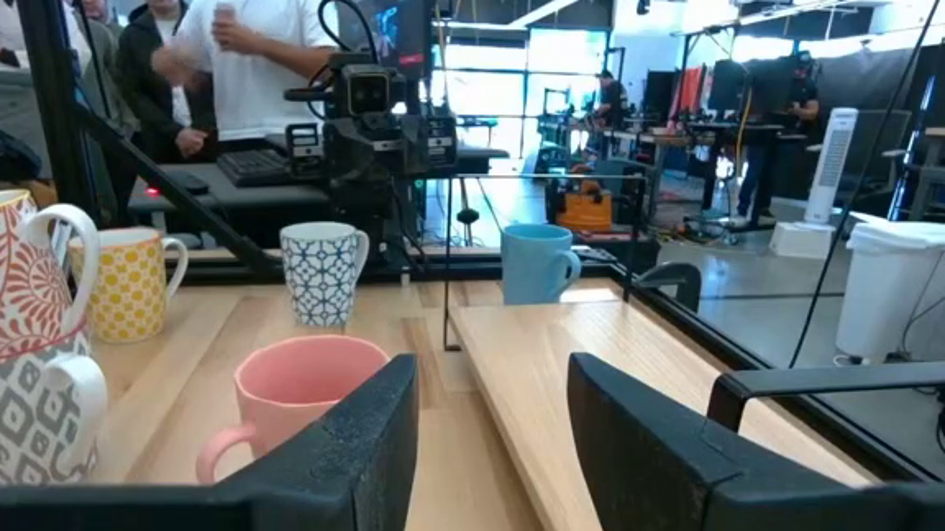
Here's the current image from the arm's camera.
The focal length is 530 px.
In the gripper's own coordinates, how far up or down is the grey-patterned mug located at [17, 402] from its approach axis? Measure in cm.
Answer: down: 11.7
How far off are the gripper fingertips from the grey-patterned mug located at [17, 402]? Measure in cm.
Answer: 32.9
